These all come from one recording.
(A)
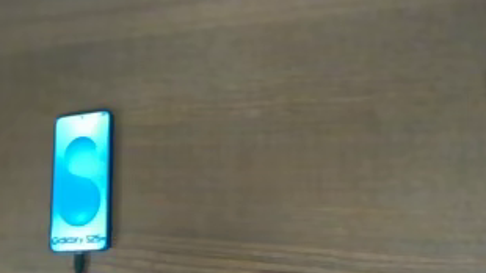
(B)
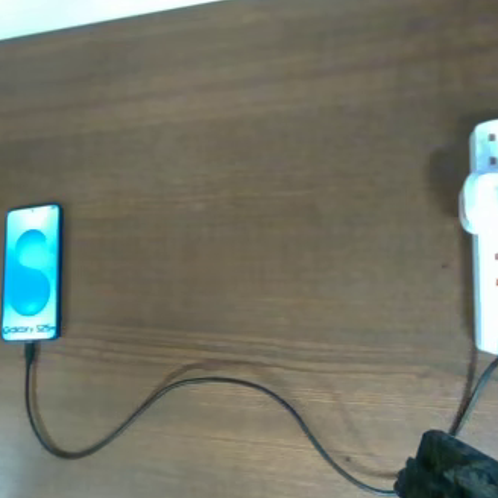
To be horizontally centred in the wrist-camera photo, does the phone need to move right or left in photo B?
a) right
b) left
a

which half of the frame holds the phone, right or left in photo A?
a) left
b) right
a

